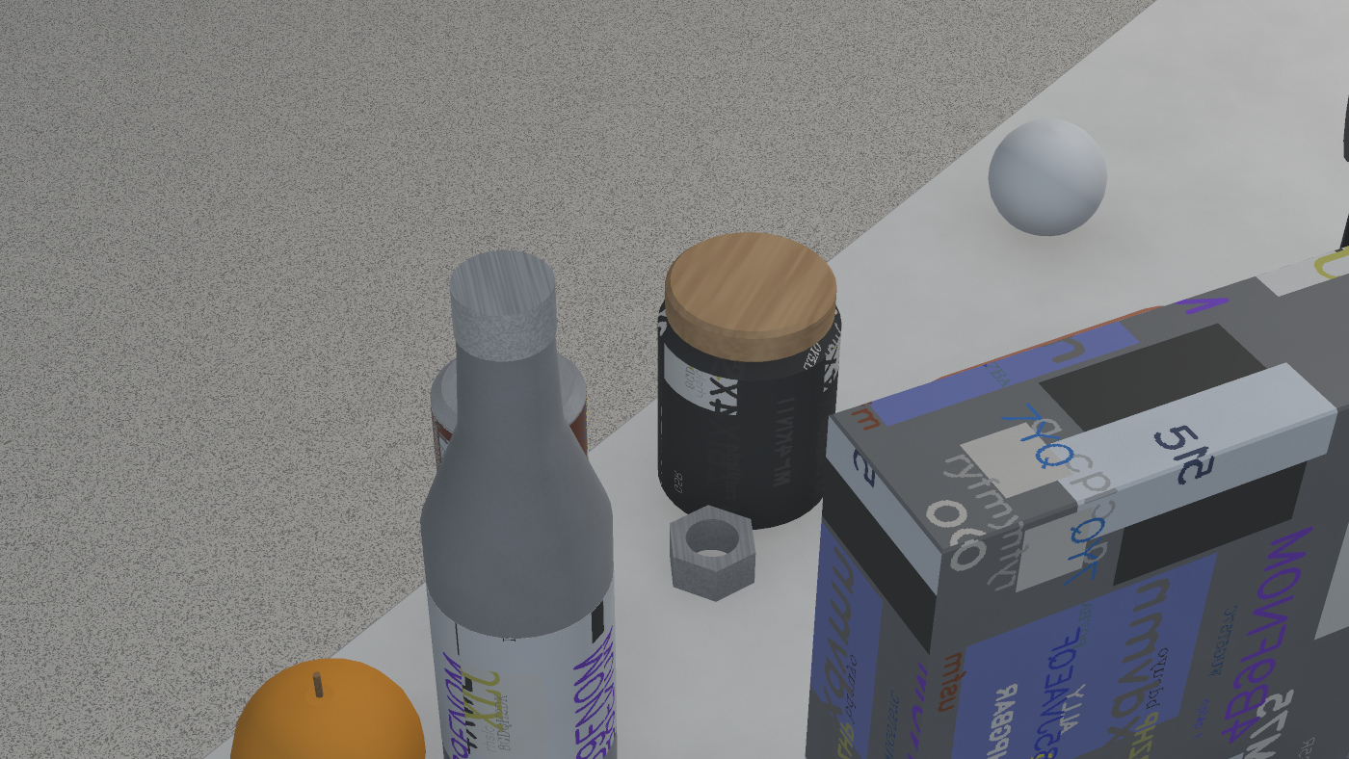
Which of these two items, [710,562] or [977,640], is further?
[710,562]

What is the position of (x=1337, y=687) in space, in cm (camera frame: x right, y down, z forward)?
(21.0, 9.7, 67.3)

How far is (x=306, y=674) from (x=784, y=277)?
236 millimetres

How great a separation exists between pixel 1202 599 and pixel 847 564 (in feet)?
0.338

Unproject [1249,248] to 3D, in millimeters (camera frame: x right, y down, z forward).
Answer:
(271, -61, 1001)

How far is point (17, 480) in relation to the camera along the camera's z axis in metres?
1.758

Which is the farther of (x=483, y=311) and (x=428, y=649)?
(x=428, y=649)

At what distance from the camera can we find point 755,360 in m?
0.795

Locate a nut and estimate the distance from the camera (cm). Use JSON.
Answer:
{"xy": [712, 536], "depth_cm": 84.3}

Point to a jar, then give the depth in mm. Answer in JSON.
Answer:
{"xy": [747, 377], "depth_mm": 797}

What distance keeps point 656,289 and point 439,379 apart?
123.9 cm

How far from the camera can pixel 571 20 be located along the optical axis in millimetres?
2317

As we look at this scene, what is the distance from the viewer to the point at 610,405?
183.3 centimetres

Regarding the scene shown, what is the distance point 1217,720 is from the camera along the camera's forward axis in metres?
0.651

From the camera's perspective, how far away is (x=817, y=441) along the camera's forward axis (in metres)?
0.834

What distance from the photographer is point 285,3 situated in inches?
92.21

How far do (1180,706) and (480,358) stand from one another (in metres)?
0.233

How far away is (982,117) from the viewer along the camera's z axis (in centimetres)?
217.6

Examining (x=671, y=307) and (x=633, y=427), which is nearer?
(x=671, y=307)
